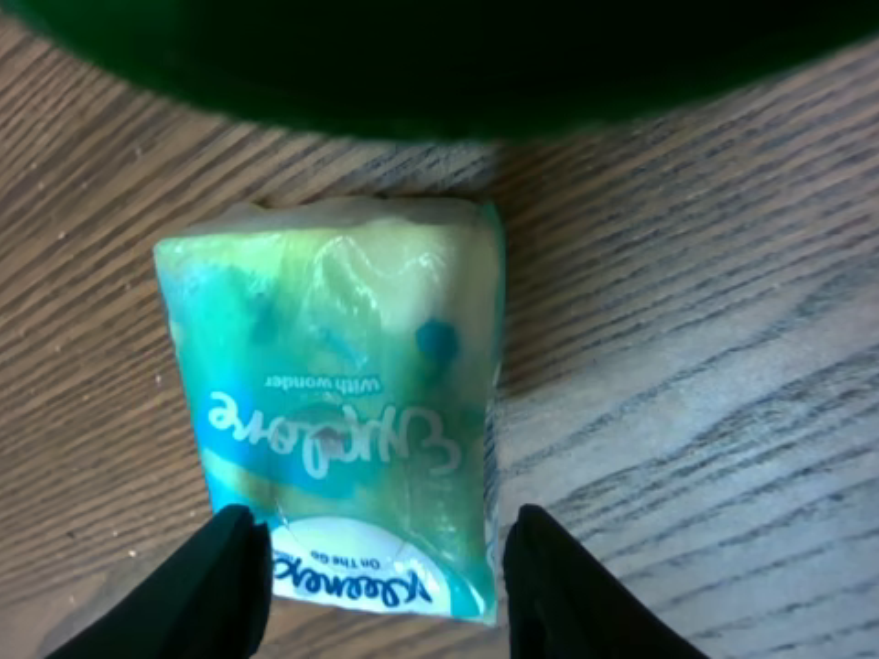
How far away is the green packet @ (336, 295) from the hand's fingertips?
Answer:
0.040 m
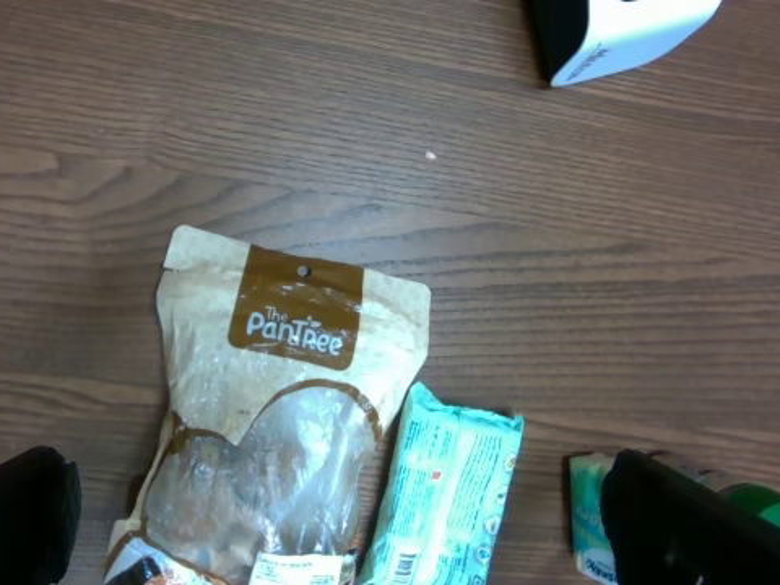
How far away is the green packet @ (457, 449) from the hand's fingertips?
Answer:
0.230 m
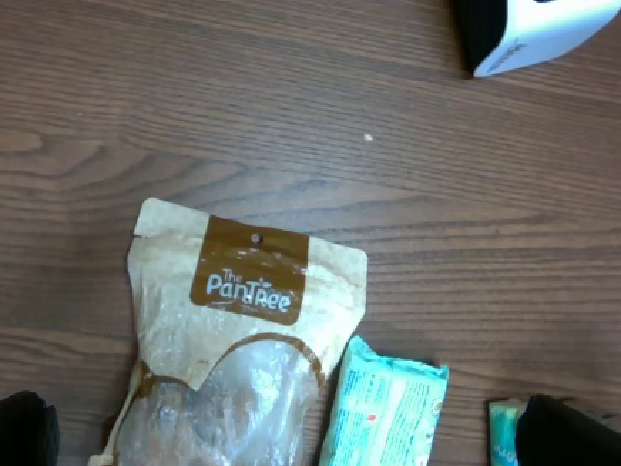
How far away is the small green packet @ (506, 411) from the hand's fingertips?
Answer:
0.303 m
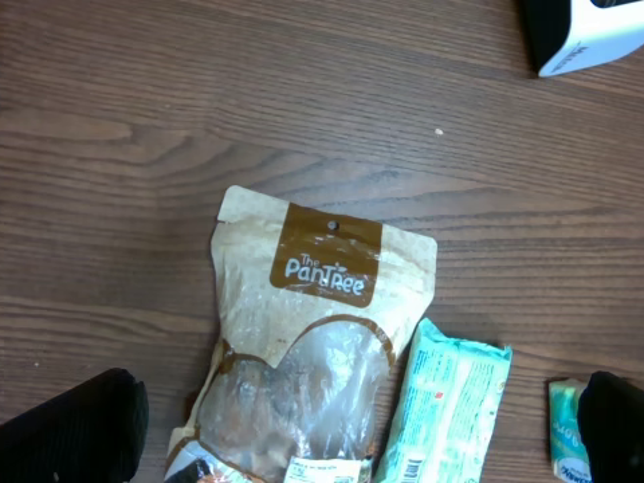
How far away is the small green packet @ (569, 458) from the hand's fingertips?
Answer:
0.311 m
